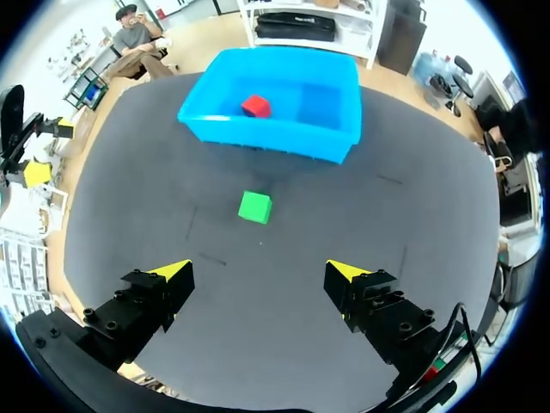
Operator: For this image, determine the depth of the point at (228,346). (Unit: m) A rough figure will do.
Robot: 0.19 m
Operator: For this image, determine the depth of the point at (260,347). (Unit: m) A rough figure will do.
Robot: 0.19 m
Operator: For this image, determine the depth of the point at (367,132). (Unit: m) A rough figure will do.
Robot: 0.24 m
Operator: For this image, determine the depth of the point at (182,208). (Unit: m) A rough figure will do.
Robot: 0.25 m
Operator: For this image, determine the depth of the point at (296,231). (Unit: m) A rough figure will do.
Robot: 0.22 m
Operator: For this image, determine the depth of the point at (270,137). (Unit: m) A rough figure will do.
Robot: 0.21 m
